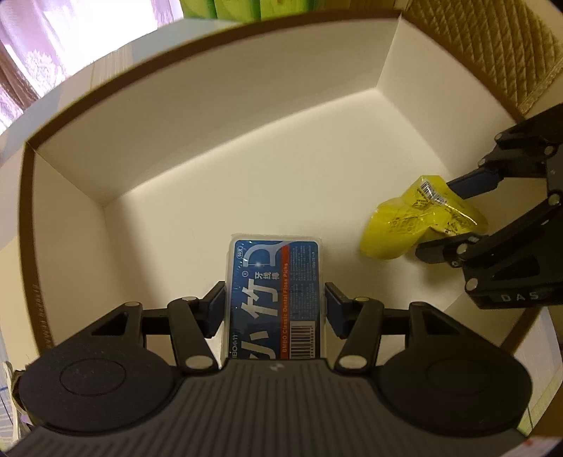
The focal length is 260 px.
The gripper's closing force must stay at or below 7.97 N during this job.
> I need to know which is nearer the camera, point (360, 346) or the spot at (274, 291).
point (360, 346)
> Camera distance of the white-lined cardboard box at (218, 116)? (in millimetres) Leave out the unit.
205
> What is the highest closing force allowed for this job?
The highest closing force allowed is 7.97 N.
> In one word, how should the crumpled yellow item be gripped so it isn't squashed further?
Gently
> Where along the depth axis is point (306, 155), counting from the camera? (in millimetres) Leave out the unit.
235
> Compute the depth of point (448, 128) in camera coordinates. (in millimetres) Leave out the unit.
209
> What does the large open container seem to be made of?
Cardboard
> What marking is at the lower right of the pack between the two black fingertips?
A barcode
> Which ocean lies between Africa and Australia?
The Indian Ocean lies between Africa and Australia.
